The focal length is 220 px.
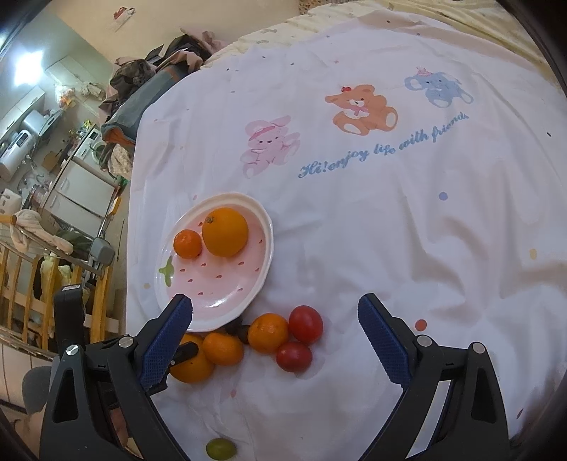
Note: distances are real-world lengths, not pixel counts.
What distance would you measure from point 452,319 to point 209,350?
23.9 cm

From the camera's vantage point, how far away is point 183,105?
537mm

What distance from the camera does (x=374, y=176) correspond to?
23.2cm

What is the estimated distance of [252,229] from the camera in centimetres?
28.2

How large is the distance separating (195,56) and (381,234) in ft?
3.360

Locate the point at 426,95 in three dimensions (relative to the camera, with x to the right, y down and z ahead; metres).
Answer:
(0.243, -0.224, 0.230)

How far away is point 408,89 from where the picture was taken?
25.3cm

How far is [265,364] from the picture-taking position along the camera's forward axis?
19.7 centimetres

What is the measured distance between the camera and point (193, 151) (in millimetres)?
435

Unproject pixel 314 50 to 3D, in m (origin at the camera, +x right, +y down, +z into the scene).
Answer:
(0.110, -0.511, 0.437)

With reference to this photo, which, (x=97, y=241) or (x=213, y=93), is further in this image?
(x=97, y=241)

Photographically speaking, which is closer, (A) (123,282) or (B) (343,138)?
(B) (343,138)

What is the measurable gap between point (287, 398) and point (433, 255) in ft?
0.631

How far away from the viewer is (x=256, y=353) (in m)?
0.210

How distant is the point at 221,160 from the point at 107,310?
1.614 meters

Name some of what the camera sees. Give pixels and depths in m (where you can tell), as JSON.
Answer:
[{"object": "lone green grape", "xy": [221, 448]}, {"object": "white bedsheet", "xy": [389, 220], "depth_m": 0.205}]

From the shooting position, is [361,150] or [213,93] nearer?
[361,150]

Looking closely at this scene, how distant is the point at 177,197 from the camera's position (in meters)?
0.389
